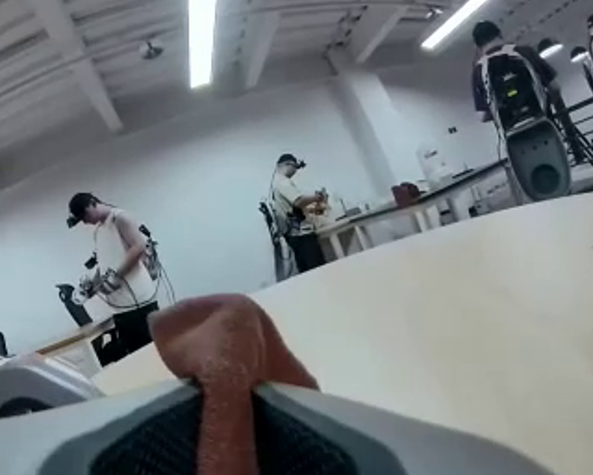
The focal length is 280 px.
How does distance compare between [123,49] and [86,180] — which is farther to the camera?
[86,180]

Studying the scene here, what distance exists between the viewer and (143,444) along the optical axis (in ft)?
0.22

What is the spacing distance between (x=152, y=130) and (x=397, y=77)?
369.3 centimetres

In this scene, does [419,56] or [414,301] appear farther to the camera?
[419,56]

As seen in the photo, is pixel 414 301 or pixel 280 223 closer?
pixel 414 301

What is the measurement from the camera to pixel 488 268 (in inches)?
14.68

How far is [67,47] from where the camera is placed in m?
1.45

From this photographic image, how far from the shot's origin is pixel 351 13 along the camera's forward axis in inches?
119.46

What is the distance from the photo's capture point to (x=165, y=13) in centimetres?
191.7

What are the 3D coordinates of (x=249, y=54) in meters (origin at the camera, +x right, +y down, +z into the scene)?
(-0.452, -2.082, 2.843)

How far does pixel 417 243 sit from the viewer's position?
63.7cm

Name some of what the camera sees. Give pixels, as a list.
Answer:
- cloth (212,347)

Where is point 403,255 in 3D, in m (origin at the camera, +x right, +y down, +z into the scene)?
(0.231, 0.037, 0.608)

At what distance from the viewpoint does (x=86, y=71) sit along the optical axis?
69.94 inches

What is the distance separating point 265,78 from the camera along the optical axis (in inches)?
135.41

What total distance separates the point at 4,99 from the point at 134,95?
57.86 inches

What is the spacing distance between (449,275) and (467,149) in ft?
16.40

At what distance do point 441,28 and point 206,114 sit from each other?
3.07 m
